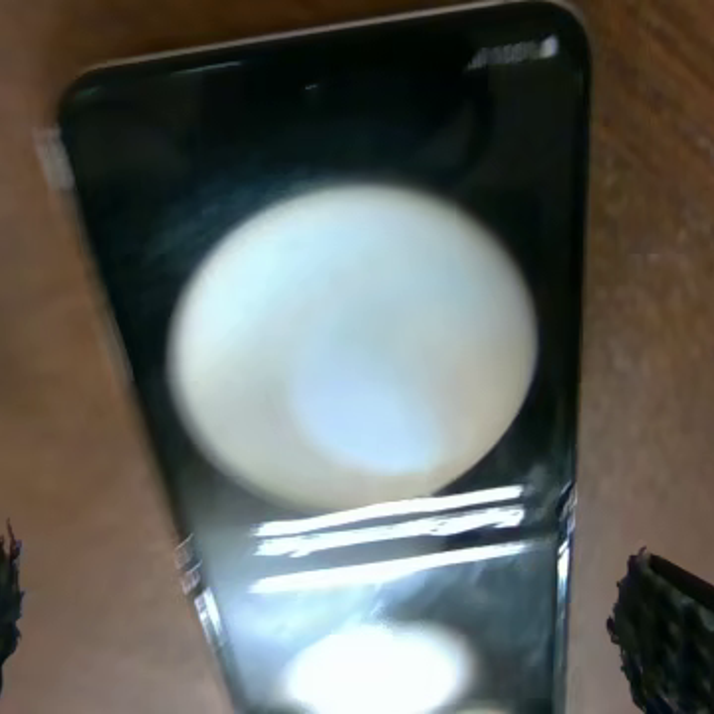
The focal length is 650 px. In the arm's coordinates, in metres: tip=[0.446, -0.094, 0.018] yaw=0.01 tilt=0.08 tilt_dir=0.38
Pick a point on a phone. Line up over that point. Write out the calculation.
Phone: at (350, 377)
Where the gripper would land: (316, 497)
Gap right in the picture ≈ 0.005 m
Gap up in the picture ≈ 0.024 m
Picture right, in the arm's axes = (cos(yaw), sin(yaw)) = (cos(0.01), sin(0.01)) = (1.000, 0.010)
Picture up, in the arm's axes = (-sin(yaw), cos(yaw)) = (-0.010, 1.000)
Move = gap right × picture right + gap up × picture up = 0.005 × (1.000, 0.010) + 0.024 × (-0.010, 1.000) = (0.005, 0.024) m
Target = tip + move = (0.446, -0.094) + (0.005, 0.024) = (0.451, -0.070) m
Length of the move = √(0.005² + 0.024²) = 0.025 m
Lined up to begin with (within 0.02 m)? 0.025 ≥ 0.02, so no
